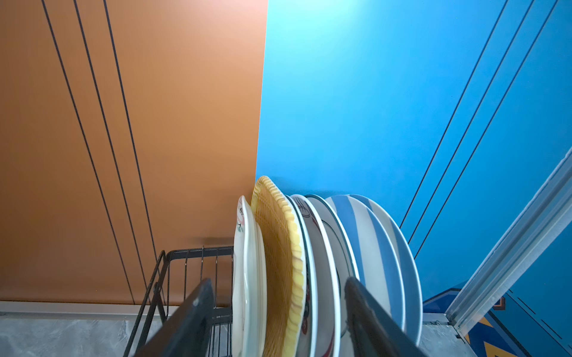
Q: Without moving the dish rack at (158, 301), would the gripper need to be moved left to get in line with it? Answer in JSON.
A: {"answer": true}
Q: Is moving left what the plain white plate at (326, 277) must do to come in line with the stationary gripper? Answer in JSON.
A: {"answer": true}
Q: Depth from the camera, the plain white plate at (326, 277) as reference: is the dish rack at (158, 301) closer or farther? Answer in JSON.
A: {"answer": "farther"}
